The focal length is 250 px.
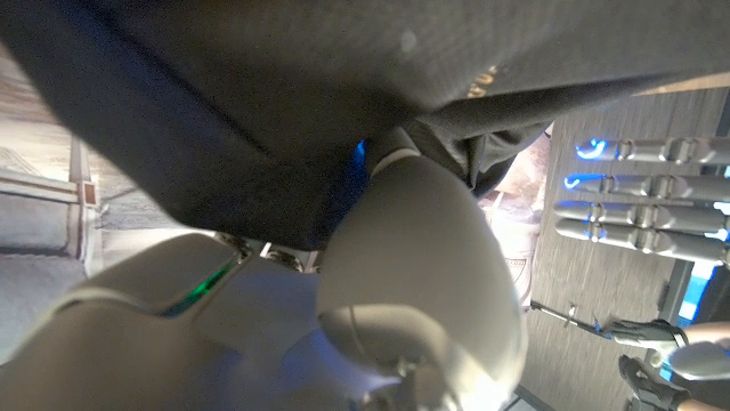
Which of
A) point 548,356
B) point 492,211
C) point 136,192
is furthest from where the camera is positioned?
point 548,356

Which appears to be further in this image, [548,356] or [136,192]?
[548,356]

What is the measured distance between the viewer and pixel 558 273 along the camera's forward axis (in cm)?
162.8

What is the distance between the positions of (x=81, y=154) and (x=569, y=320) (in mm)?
2174

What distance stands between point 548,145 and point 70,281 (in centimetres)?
99.8

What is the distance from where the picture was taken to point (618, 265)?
1406 mm

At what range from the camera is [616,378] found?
55.57 inches

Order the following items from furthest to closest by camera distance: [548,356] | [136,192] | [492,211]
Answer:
[548,356], [492,211], [136,192]

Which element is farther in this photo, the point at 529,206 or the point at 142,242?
the point at 529,206

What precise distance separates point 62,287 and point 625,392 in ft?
7.368

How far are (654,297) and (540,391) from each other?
871mm

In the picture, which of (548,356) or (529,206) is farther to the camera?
(548,356)

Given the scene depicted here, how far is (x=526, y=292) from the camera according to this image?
905mm

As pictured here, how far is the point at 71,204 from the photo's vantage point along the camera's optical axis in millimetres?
260

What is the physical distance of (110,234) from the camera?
11.32 inches

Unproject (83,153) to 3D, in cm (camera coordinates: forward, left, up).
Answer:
(25.8, 28.2, 5.5)

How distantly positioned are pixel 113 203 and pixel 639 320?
211.7 cm

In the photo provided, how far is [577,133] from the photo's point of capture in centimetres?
154.2

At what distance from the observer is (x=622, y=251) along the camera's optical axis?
1397mm

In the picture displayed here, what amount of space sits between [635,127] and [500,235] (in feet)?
4.238

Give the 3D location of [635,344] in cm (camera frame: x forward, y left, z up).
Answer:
(120.7, -131.5, -58.4)

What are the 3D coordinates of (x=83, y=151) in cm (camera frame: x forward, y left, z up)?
(25.8, 28.1, 5.7)

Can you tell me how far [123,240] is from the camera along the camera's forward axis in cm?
29.5
